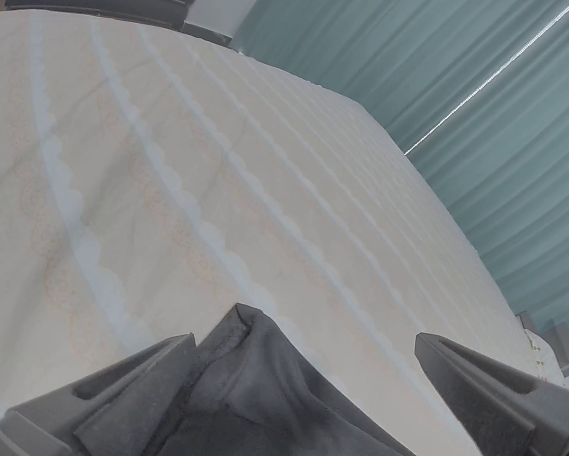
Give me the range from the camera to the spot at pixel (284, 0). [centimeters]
Roughly 133 cm.
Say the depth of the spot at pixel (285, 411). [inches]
Roughly 4 in.
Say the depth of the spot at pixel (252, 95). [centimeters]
Roughly 35 cm.
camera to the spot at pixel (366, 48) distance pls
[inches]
Roughly 47 in.
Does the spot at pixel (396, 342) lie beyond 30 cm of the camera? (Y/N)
N.
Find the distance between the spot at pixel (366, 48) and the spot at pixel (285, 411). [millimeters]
Roughly 1671 mm.
